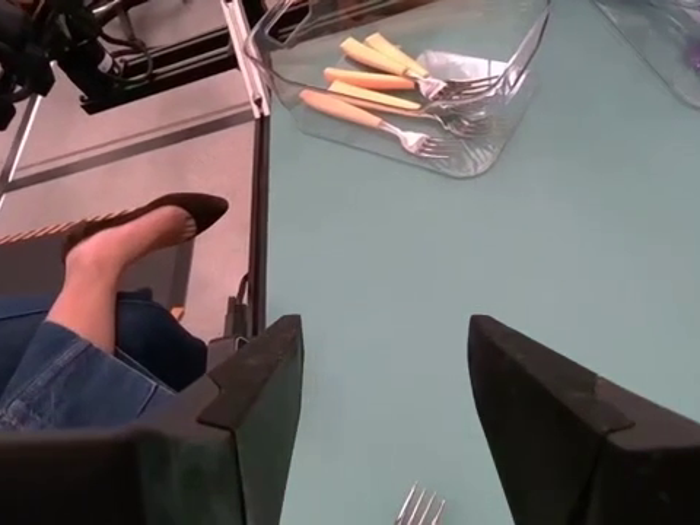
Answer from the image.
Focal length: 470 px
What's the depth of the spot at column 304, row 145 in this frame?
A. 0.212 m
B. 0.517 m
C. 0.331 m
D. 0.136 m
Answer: B
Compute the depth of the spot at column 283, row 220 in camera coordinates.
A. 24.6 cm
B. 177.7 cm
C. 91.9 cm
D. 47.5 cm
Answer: D
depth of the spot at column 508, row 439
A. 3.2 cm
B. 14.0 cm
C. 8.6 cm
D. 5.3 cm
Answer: C
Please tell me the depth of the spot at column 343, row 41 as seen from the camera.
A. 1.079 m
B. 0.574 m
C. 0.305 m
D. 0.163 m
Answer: B
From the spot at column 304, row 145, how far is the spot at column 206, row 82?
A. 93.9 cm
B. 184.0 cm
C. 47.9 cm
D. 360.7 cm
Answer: B
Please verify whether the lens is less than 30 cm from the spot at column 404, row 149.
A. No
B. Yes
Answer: A
